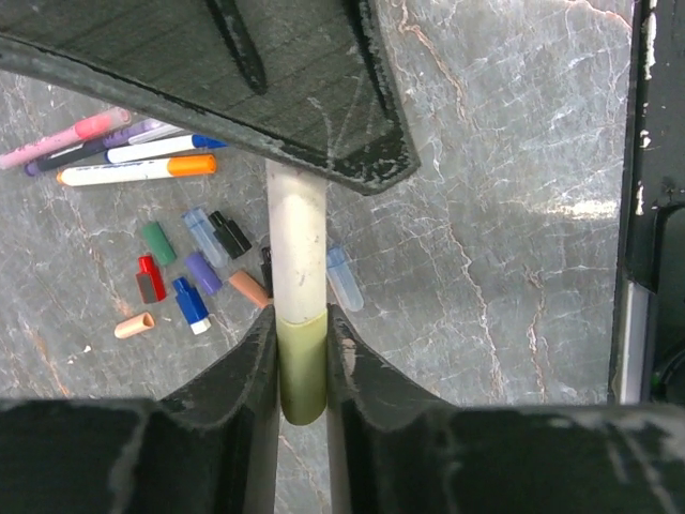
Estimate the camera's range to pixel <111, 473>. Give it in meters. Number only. 0.030
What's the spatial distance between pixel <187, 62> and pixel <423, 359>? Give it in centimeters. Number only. 26.6
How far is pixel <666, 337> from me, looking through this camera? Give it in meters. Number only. 0.265
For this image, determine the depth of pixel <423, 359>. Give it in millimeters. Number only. 306
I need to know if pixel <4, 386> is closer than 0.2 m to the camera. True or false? False
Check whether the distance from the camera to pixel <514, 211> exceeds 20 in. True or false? False
